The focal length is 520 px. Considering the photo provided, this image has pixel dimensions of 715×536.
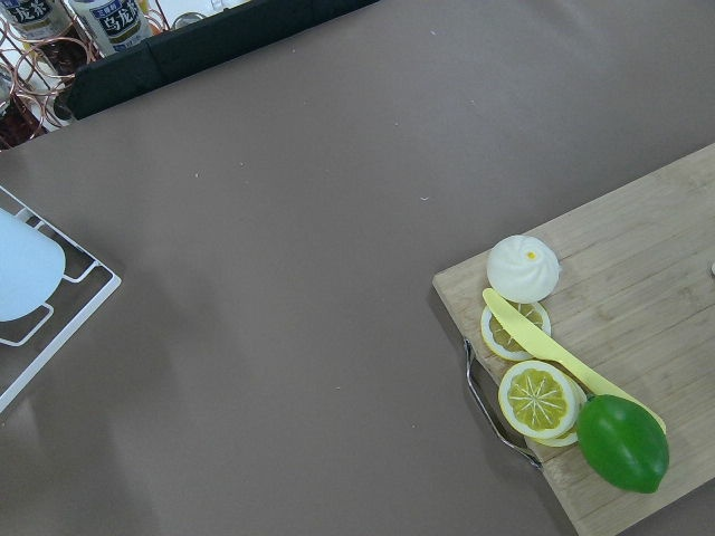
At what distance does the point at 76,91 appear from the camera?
21.35 inches

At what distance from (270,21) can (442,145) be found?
0.241 meters

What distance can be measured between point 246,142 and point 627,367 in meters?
0.417

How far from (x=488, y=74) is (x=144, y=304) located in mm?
427

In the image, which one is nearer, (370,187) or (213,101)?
(370,187)

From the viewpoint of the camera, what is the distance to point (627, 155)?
1.701ft

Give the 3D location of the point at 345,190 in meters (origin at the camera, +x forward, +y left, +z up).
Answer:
(0.518, 0.012, 0.080)

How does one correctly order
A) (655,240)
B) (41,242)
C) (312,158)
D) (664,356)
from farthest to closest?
(312,158)
(655,240)
(664,356)
(41,242)

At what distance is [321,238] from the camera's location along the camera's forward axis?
498 millimetres

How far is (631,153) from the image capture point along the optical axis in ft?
1.703

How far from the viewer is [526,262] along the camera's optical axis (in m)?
0.419

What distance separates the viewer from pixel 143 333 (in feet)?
1.538

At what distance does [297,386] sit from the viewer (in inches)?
17.47

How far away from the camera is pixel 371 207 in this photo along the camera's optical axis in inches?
20.03

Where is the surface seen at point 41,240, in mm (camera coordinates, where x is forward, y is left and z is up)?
(397, 242, 23)

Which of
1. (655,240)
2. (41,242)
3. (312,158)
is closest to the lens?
(41,242)

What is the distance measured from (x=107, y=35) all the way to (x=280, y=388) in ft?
1.390

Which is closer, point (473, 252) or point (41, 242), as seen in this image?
point (41, 242)

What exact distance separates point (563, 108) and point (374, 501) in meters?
0.428

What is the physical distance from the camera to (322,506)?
0.407m

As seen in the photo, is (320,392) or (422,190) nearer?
(320,392)

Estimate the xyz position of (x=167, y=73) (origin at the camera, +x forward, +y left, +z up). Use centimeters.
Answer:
(56.9, 20.9, 21.7)

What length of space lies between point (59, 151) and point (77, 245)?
128 millimetres
